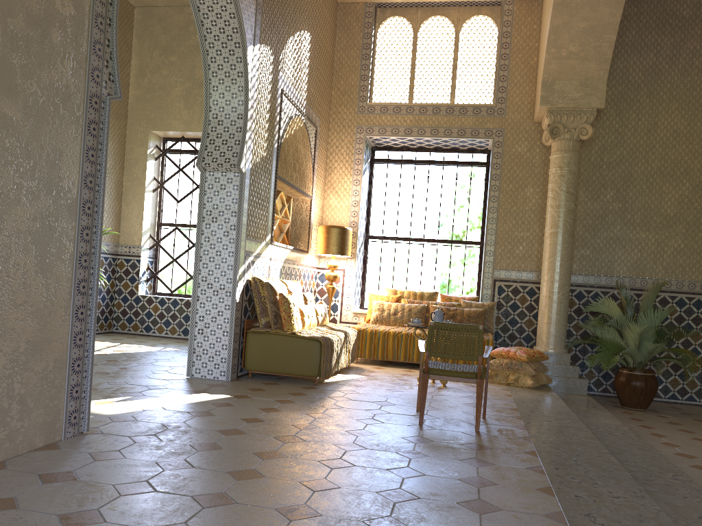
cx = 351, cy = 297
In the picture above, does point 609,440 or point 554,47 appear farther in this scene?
point 554,47

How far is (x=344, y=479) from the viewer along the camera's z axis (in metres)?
4.83

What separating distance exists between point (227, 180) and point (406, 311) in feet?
17.1

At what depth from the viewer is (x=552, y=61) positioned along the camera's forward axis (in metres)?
11.6

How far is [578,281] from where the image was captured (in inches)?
505

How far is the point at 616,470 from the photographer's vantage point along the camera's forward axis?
570cm

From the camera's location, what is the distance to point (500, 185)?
43.1ft

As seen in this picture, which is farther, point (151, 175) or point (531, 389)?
point (151, 175)

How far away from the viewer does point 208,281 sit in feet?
29.8

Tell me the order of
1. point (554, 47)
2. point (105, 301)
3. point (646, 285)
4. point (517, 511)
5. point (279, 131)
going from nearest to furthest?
point (517, 511), point (279, 131), point (554, 47), point (646, 285), point (105, 301)

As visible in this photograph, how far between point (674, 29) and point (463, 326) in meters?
9.67

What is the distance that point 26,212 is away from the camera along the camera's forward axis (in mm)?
4701

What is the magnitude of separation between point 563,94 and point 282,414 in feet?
28.6

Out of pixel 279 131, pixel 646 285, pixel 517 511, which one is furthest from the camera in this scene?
pixel 646 285

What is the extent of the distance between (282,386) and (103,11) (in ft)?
17.6

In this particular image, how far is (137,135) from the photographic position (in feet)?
48.5

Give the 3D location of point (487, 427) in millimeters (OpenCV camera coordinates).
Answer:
(1608, 1539, 7171)

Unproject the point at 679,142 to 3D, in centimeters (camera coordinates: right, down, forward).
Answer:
(675, -318, 1246)

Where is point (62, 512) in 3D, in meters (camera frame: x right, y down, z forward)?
(-1.79, 1.34, 3.76)

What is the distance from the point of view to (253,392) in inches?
326

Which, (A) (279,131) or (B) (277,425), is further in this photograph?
(A) (279,131)

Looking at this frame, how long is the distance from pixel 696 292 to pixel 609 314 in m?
2.22

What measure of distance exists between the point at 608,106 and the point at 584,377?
225 inches
